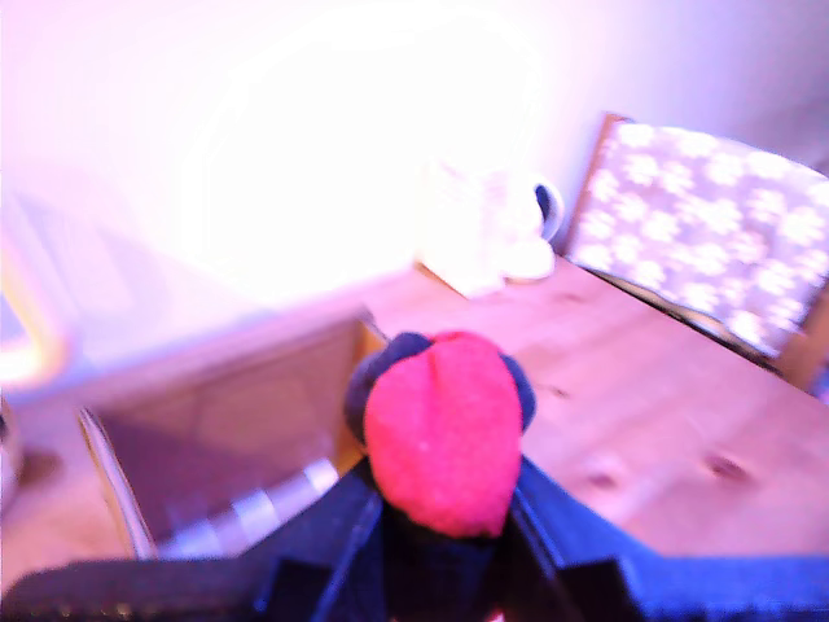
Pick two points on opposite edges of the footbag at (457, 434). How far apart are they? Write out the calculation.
Real size: about 2.5 cm
Edges: (364, 434), (522, 434)
Apparent size = 522 - 364 = 158 px
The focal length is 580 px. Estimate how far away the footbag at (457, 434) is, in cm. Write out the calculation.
Distance from the camera = focal length * real size / apparent size = 580 * 2.5 / 158 = 9.2 cm
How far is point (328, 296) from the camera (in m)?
0.61
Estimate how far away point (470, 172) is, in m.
0.62
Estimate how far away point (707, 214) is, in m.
0.64
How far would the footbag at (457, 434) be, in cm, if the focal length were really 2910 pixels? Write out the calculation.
Distance from the camera = focal length * real size / apparent size = 2910 * 2.5 / 158 = 46.0 cm
